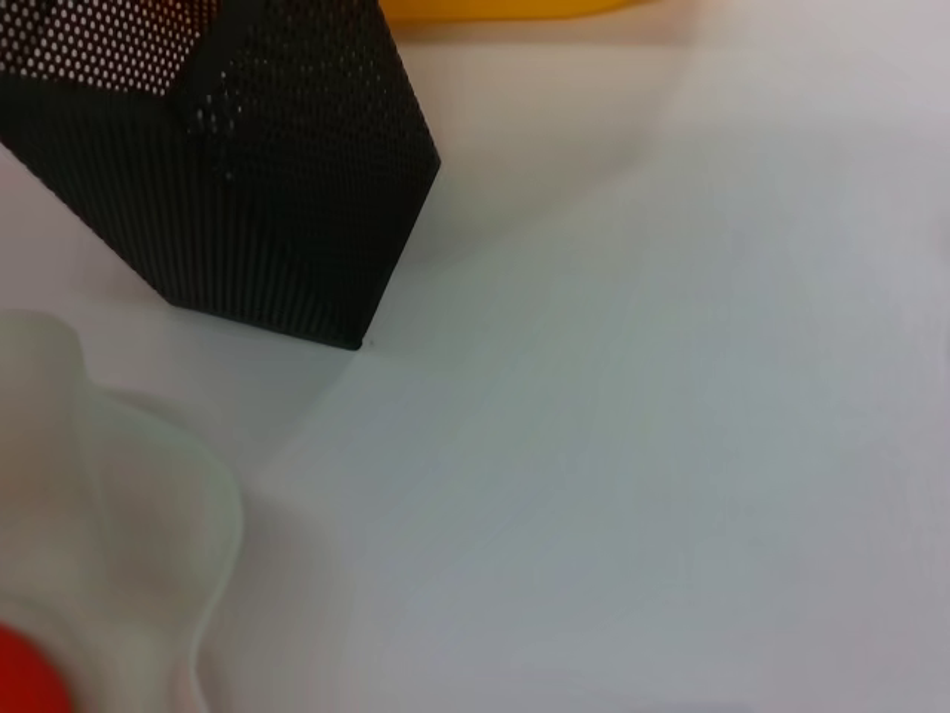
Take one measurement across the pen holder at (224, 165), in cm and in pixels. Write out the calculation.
True size ≈ 11.6 cm
Edge pixels: (34, 175), (435, 175)
Size in the image = 435 − 34 = 401 px
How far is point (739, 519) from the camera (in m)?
0.222
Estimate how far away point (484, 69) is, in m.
0.308
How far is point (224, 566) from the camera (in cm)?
23.9
